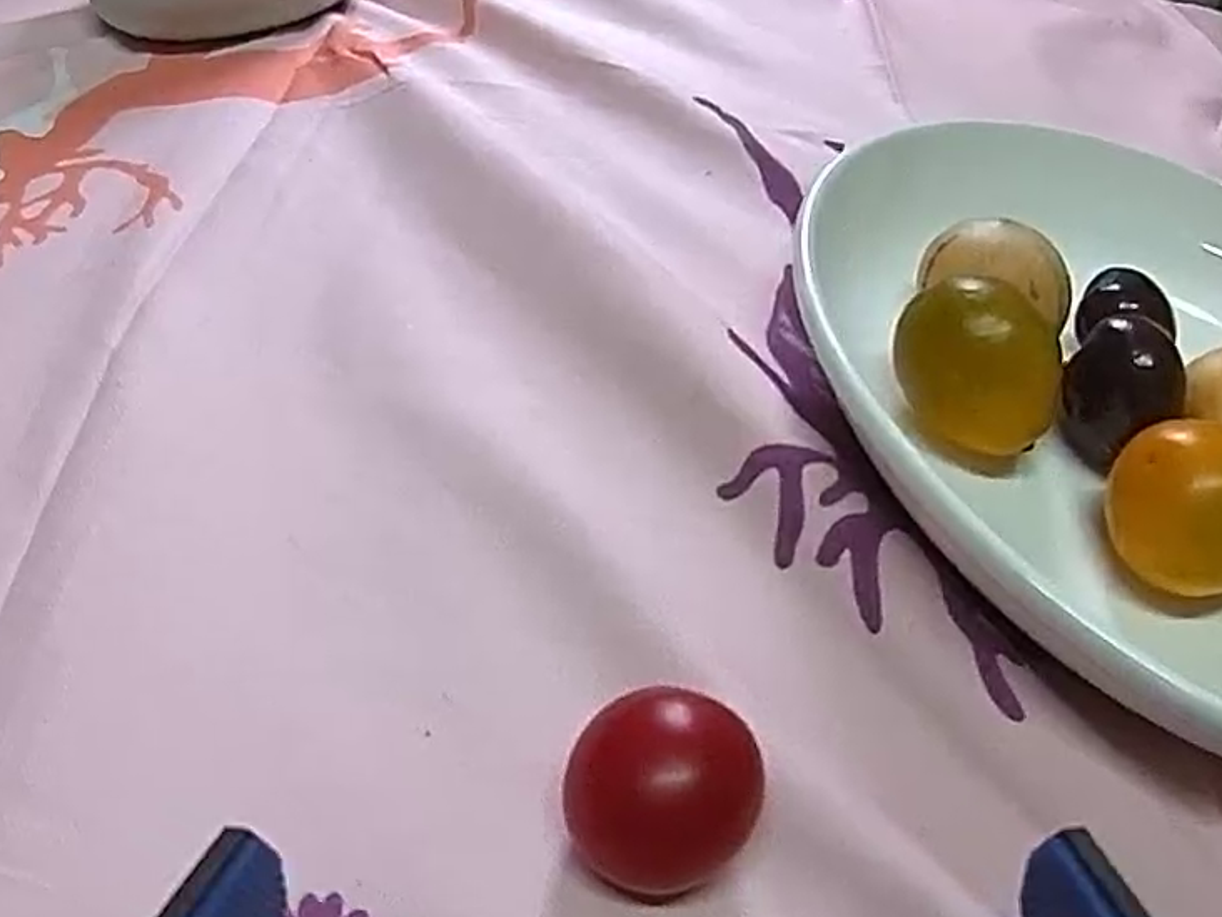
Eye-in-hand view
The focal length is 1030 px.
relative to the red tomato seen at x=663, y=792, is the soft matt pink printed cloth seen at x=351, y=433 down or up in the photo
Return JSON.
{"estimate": "up"}
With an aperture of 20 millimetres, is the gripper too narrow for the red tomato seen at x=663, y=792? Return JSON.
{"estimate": true}
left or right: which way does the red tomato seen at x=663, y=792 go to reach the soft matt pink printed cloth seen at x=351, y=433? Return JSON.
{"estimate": "left"}
